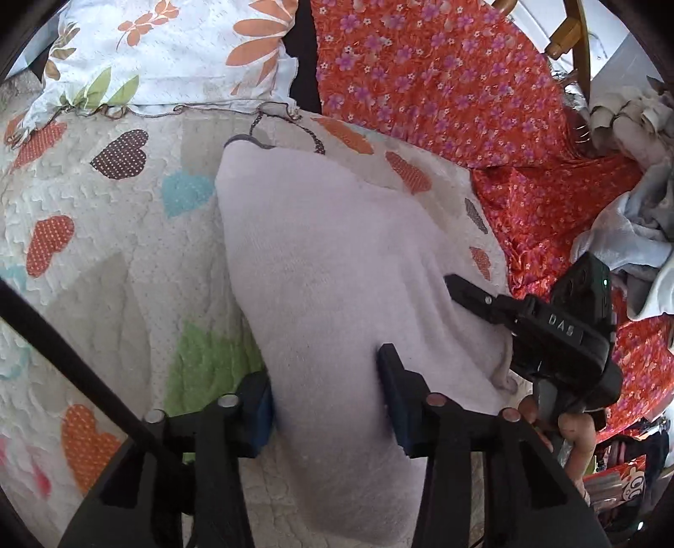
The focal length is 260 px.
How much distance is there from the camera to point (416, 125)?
439 mm

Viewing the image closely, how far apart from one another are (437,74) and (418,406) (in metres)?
0.52

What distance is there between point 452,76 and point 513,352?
0.47 metres

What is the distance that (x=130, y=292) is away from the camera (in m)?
0.14

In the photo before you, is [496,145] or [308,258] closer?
[308,258]

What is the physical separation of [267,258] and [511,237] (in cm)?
50.9

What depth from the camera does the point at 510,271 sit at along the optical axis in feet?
1.36

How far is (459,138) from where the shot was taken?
1.530 ft

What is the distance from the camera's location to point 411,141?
47.4 cm

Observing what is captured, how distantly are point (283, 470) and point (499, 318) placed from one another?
176 millimetres

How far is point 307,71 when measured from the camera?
318 millimetres

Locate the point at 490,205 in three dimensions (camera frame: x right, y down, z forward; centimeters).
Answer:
(35.3, -17.4, 48.9)

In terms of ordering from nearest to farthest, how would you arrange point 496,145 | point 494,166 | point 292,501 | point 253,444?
point 253,444, point 292,501, point 496,145, point 494,166

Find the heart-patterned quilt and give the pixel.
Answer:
(105, 253)

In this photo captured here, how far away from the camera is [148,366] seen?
12.6 cm

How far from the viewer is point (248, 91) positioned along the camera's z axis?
265mm

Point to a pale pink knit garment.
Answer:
[320,270]

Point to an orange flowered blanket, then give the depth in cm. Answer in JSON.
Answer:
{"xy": [442, 76], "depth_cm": 33.1}

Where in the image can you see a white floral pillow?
(169, 55)

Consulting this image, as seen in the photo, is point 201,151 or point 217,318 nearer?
point 217,318

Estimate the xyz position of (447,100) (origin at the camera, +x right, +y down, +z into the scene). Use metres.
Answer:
(0.224, -0.357, 0.382)
